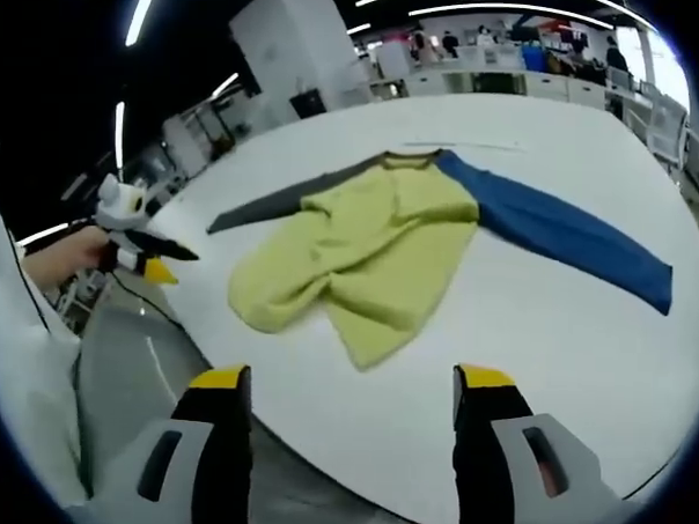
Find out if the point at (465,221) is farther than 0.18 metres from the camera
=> yes
